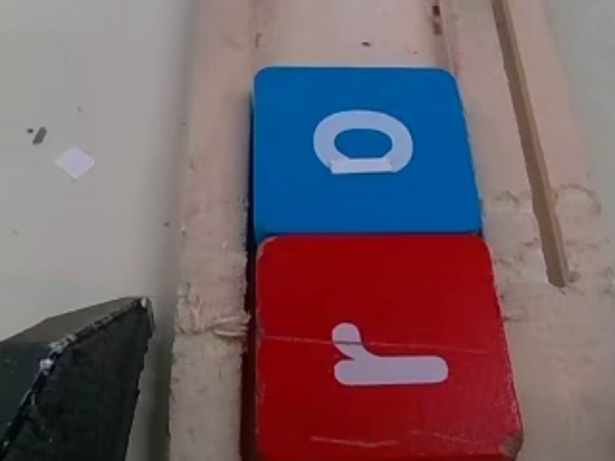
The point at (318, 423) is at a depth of 0.08 m.
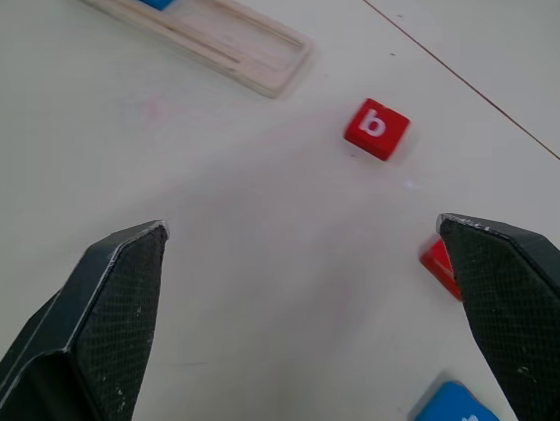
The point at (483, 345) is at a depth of 0.08 m.
